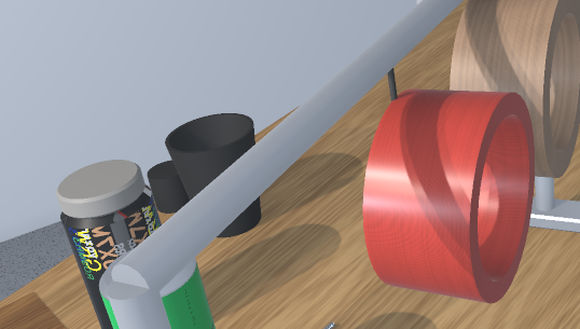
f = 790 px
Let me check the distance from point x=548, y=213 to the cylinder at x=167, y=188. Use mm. 340 mm
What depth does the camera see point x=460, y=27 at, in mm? 424 mm
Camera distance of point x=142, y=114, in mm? 2893 mm
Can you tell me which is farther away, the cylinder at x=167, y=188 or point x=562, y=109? the cylinder at x=167, y=188
